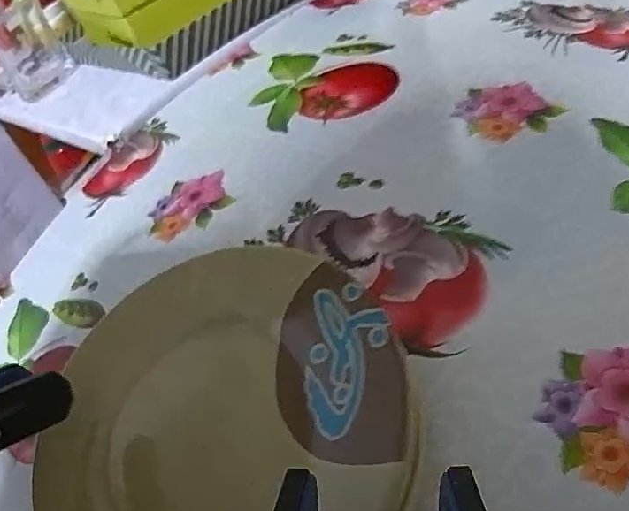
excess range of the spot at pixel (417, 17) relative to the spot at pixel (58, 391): 21.2 cm
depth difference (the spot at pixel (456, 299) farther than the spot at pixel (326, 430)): 4.7 cm
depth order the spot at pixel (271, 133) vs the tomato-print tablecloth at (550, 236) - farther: the spot at pixel (271, 133)
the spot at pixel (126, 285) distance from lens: 28.2 cm
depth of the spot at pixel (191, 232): 28.9 cm
